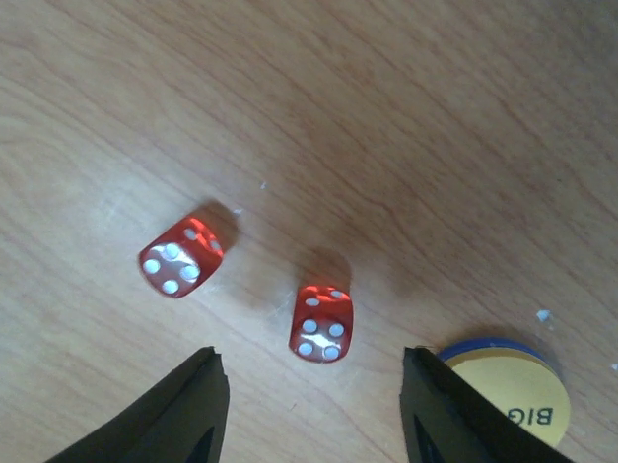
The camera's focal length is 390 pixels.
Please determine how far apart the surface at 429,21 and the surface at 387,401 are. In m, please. About 0.111 m apart.
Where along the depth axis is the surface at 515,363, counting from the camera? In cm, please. It's roughly 11.0 cm from the lens.
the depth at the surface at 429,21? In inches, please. 3.6 in or so.
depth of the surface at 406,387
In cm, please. It's roughly 9.0 cm from the lens.
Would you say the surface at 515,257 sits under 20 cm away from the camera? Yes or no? yes
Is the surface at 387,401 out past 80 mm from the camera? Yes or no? yes
